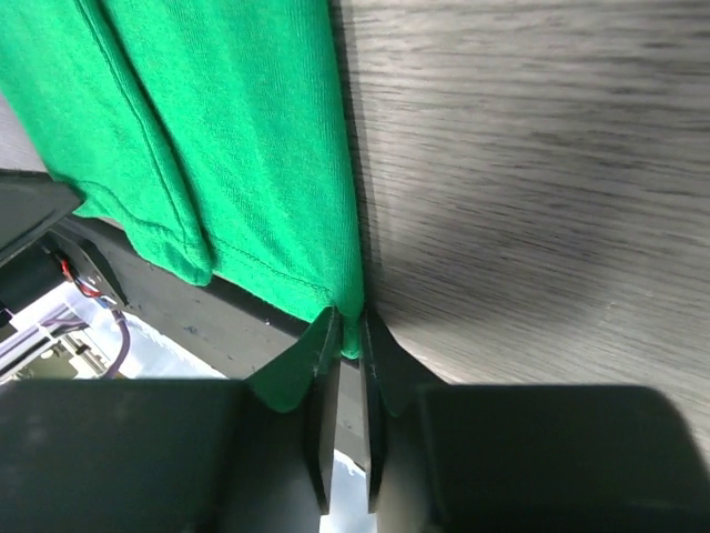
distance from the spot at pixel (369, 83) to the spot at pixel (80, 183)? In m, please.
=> 0.186m
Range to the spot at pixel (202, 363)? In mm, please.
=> 345mm
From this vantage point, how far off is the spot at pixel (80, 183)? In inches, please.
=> 8.4in
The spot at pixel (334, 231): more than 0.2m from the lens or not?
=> No
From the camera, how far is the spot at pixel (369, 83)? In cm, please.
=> 8.9cm
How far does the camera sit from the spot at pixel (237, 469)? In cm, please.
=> 3.6cm
